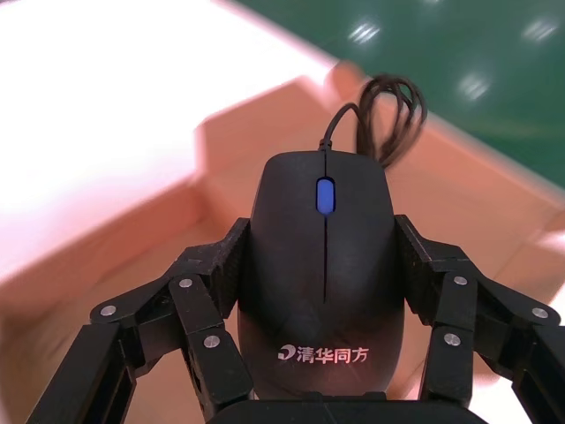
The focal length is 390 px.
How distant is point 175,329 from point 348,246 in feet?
0.196

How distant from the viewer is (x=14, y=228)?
0.393 m

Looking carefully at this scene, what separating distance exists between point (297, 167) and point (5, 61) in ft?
2.083

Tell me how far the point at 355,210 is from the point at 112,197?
0.342 m

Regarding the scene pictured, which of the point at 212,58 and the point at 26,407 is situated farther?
the point at 212,58

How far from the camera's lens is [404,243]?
0.137 meters

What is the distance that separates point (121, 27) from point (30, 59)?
0.140m

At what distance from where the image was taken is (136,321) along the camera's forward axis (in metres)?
0.100

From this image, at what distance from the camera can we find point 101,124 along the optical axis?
0.477 meters

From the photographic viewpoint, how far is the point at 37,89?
1.738ft

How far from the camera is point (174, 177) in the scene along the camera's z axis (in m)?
0.419

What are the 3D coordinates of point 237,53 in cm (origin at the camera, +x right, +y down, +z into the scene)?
(-6.3, -22.2, 54.1)

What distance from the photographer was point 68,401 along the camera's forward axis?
7.5 cm

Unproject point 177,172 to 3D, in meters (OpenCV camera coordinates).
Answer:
(-0.114, -0.043, 0.423)

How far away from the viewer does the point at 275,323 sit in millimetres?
123

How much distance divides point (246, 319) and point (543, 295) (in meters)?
0.212

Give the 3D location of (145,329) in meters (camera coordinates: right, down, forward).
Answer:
(-0.037, 0.031, 0.103)

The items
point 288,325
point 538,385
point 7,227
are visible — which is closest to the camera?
point 538,385

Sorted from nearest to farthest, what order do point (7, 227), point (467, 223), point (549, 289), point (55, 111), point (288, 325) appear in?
point (288, 325) → point (549, 289) → point (467, 223) → point (7, 227) → point (55, 111)

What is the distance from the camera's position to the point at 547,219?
300mm

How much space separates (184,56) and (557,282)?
515 millimetres

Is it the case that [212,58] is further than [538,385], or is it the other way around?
[212,58]
